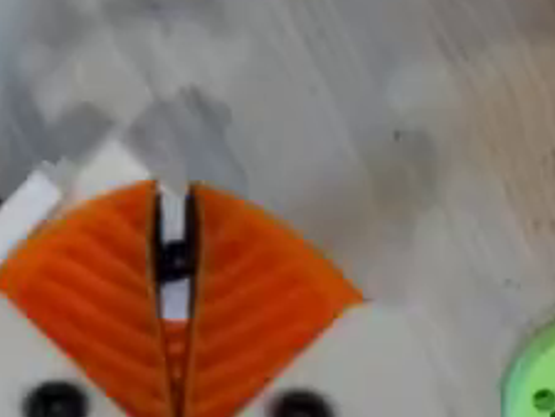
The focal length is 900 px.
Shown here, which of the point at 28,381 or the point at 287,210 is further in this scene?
the point at 287,210

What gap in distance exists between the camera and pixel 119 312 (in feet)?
0.448

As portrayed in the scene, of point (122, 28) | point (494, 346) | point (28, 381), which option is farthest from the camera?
point (494, 346)

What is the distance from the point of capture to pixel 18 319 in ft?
0.431

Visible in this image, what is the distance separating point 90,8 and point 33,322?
25.1 centimetres

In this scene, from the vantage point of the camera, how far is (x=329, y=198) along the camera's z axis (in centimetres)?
37.9

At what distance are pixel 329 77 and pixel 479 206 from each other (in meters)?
0.081

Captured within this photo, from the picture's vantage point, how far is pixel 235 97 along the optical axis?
1.208ft

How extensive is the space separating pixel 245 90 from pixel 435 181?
0.085 m

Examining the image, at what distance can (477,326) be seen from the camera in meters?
0.393

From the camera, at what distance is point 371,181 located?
37.7 centimetres

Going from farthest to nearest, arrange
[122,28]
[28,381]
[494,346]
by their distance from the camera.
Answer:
1. [494,346]
2. [122,28]
3. [28,381]

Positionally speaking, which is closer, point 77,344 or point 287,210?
point 77,344

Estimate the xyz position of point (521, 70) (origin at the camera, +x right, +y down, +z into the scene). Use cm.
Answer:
(9.4, -5.5, 36.8)

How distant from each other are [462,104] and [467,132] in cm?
1.1

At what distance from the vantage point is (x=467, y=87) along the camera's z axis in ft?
1.212

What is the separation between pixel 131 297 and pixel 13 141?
0.821 feet

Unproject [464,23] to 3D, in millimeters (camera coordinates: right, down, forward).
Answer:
(72, -73, 364)

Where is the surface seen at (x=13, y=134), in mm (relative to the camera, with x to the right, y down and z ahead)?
(-111, -31, 370)

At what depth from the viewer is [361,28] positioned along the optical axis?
0.363 meters

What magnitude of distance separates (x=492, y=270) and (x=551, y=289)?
0.025 m

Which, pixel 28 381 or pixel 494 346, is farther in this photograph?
pixel 494 346

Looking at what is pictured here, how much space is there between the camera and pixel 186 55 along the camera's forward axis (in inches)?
14.32
